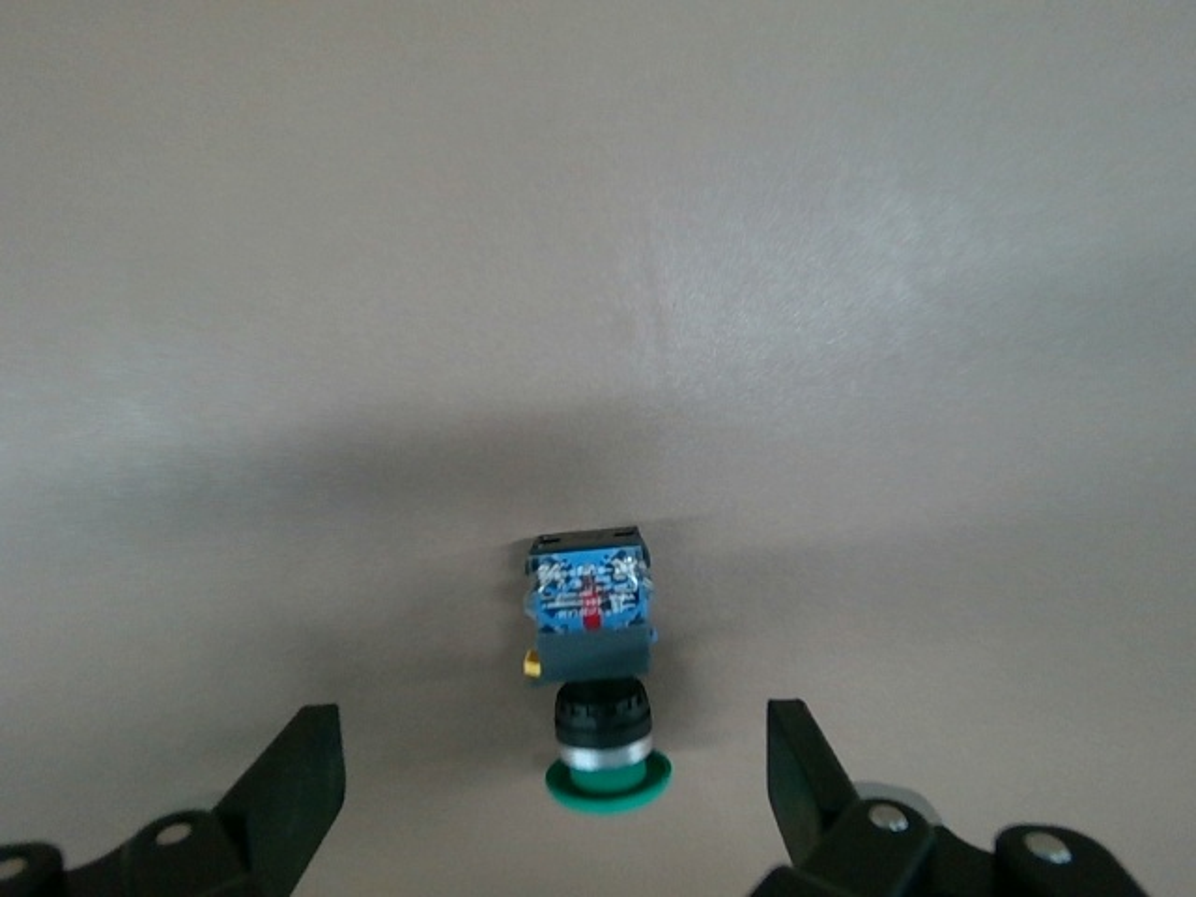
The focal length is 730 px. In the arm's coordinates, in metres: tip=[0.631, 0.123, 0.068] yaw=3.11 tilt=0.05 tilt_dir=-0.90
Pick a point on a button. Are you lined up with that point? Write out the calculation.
Button: pixel (593, 658)
Where the gripper would land: (568, 647)
Offset right in the picture ≈ 0.007 m
Offset up in the picture ≈ -0.004 m
Picture right, in the arm's axes = (cos(yaw), sin(yaw)) = (cos(3.11), sin(3.11)) = (-1.000, 0.032)
Picture up, in the arm's axes = (-sin(yaw), cos(yaw)) = (-0.032, -1.000)
Move = offset right · picture right + offset up · picture up = 0.007 · (-1.000, 0.032) + (-0.004) · (-0.032, -1.000) = (-0.007, 0.004) m
New position = tip + move = (0.631, 0.123) + (-0.007, 0.004) = (0.624, 0.127) m
Distance to move = √((-0.007)² + 0.004²) = 0.008 m
Lined up (within 0.02 m)? 0.008 < 0.02, so yes
